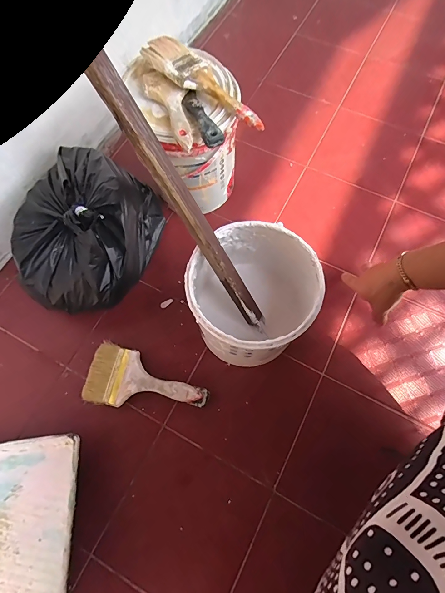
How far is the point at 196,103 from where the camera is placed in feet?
1.57

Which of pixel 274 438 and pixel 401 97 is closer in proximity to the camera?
pixel 274 438

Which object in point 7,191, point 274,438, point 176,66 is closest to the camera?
point 176,66

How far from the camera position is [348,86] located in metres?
0.82

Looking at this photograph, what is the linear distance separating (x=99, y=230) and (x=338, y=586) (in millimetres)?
496

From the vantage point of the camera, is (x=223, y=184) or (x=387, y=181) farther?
(x=387, y=181)

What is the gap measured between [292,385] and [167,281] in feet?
0.99

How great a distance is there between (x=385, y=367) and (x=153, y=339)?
41.3cm

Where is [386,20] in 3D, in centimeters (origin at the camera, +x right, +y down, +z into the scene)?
(42.5, -71.6, 83.0)

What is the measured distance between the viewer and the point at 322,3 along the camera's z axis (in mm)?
871

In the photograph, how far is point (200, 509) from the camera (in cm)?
49.4

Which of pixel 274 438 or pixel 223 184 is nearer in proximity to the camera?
pixel 274 438

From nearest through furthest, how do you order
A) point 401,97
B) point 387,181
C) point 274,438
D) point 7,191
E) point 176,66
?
point 176,66, point 274,438, point 7,191, point 387,181, point 401,97

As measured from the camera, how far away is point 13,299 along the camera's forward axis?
614 millimetres

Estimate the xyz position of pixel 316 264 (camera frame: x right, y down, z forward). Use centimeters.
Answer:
(12.5, -4.3, 42.7)

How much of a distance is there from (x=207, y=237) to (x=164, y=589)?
0.50 m

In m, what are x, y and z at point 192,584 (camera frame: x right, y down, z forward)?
(-0.042, 0.410, 0.456)

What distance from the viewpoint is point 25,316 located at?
23.71 inches

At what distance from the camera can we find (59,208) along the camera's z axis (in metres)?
0.51

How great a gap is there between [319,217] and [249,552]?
598 millimetres

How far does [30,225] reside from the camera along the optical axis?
1.596 feet

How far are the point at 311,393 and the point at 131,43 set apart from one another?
79.1 centimetres

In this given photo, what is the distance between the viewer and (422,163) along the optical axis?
703 mm
